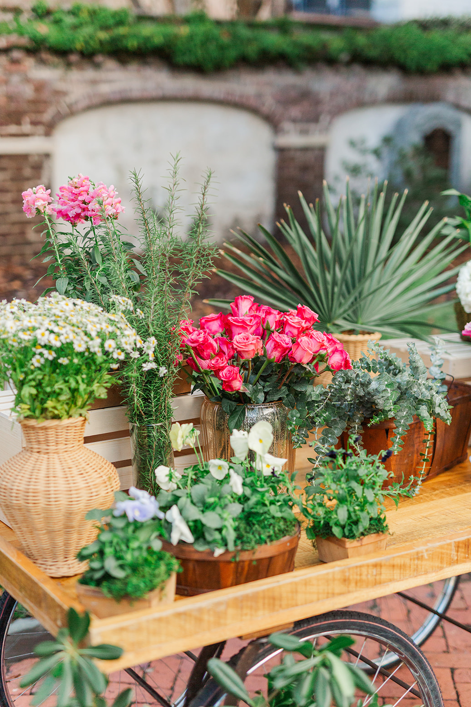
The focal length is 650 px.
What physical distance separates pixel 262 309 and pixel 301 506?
0.46 meters

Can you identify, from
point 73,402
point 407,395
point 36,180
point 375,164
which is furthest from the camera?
point 375,164

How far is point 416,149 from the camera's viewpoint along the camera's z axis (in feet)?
23.8

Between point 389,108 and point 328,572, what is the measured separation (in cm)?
690

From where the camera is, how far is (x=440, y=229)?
2081 millimetres

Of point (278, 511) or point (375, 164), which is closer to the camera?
point (278, 511)

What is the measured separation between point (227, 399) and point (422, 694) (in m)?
0.73

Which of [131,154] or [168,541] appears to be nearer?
[168,541]

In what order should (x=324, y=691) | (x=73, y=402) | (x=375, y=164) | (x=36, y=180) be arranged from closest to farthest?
(x=324, y=691)
(x=73, y=402)
(x=36, y=180)
(x=375, y=164)

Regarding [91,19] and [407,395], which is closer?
[407,395]

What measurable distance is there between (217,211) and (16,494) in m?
5.27

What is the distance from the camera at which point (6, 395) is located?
5.23ft

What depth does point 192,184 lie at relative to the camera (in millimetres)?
5957

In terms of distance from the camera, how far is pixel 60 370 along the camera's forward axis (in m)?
1.18

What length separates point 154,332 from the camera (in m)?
1.40

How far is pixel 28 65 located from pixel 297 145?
2637 millimetres

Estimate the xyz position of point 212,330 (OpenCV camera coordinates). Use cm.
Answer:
(-5, -5, 147)

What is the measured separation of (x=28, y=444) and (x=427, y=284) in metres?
1.40

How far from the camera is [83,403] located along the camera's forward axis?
1.23 metres

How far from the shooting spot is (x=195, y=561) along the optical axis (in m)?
1.12

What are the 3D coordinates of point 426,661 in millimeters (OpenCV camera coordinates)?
(393, 634, 1328)

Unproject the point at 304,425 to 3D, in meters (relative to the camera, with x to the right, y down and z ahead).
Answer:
(0.16, 0.16, 1.47)

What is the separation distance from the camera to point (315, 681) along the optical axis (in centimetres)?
105
